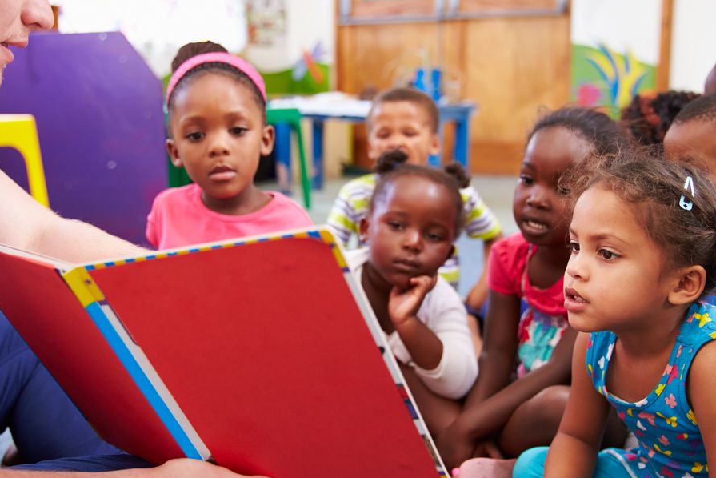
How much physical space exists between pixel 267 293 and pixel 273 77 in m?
5.34

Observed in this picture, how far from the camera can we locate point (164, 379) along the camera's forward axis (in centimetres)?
69

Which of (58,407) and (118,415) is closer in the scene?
(118,415)

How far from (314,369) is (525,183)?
34.7 inches

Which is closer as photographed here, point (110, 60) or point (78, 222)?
point (78, 222)

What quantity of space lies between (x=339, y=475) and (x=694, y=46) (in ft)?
16.4

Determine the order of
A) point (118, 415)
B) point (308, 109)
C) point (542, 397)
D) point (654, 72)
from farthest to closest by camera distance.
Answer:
point (654, 72)
point (308, 109)
point (542, 397)
point (118, 415)

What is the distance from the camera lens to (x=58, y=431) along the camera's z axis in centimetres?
103

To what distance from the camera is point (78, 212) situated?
2.57 m

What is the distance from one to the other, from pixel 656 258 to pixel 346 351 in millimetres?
453

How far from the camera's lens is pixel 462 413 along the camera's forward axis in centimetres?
141

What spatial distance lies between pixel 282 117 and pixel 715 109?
9.89 feet

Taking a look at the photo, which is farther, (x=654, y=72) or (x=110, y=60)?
(x=654, y=72)

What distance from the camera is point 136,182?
8.46 feet

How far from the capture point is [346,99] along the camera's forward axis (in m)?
4.60

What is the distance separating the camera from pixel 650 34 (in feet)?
16.8

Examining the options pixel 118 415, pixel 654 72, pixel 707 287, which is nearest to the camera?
pixel 118 415

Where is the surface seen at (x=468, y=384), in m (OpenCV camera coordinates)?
(0.21, 0.28, 1.49)

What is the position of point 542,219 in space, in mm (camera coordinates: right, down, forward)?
(327, -34, 1393)

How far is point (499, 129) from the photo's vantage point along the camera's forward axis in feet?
18.8

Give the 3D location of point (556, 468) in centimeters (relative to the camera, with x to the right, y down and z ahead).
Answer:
(27, 31, 106)

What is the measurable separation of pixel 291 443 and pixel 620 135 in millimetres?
904

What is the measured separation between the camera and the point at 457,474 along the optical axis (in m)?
1.25
